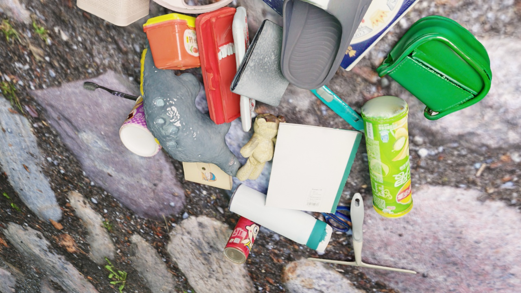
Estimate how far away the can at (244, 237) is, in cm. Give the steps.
Opposite edges: (251, 221), (232, 261)
Physical span parallel to the image plane ≈ 10.2 cm
Span in pixels = √((251 − 232)² + (261 − 221)²) = 44 px
Focal length ≈ 370 px
Distance from the camera = focal length × physical span ÷ span in pixels = 370 × 10.2 ÷ 44 = 85.8 cm
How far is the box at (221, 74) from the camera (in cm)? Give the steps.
Opposite edges: (233, 7), (244, 131)
Physical span parallel to the image plane ≈ 20.6 cm
Span in pixels = √((244 − 233)² + (131 − 7)²) = 124 px
Distance from the camera = focal length × physical span ÷ span in pixels = 370 × 20.6 ÷ 124 = 61.5 cm
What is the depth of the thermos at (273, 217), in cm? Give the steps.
Opposite edges: (232, 194), (330, 240)
Physical span parallel to the image plane ≈ 23.3 cm
Span in pixels = √((330 − 232)² + (240 − 194)²) = 108 px
Distance from the camera = focal length × physical span ÷ span in pixels = 370 × 23.3 ÷ 108 = 79.8 cm
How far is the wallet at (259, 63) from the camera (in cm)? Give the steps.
Opposite edges: (282, 27), (248, 97)
Physical span parallel to the image plane ≈ 12.1 cm
Span in pixels = √((282 − 248)² + (97 − 27)²) = 78 px
Distance from the camera = focal length × physical span ÷ span in pixels = 370 × 12.1 ÷ 78 = 57.4 cm
